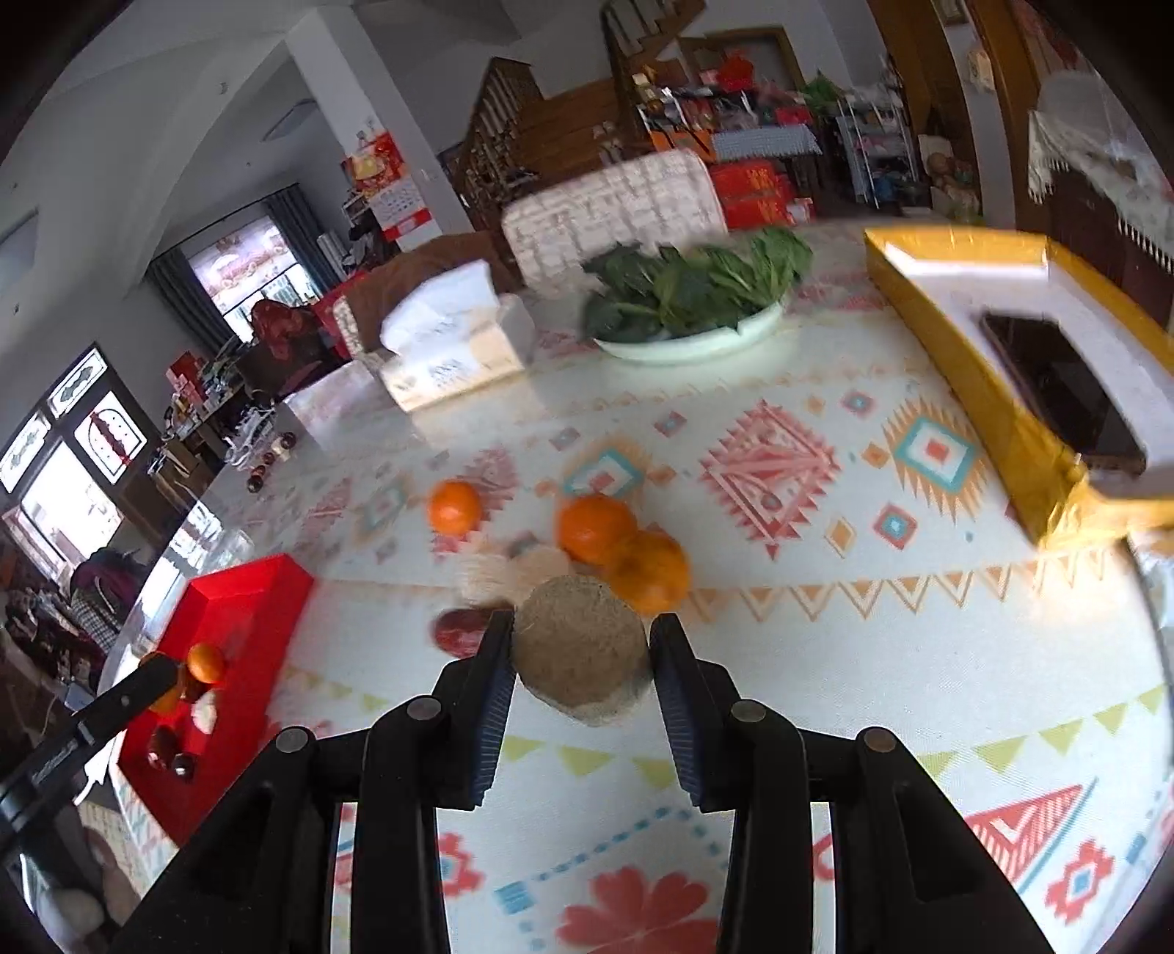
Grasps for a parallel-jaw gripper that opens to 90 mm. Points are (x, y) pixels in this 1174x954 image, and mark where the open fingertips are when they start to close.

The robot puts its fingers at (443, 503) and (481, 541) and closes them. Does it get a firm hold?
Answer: Yes

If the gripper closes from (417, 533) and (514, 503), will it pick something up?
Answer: Yes

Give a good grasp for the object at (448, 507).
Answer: [[429, 548], [497, 491]]

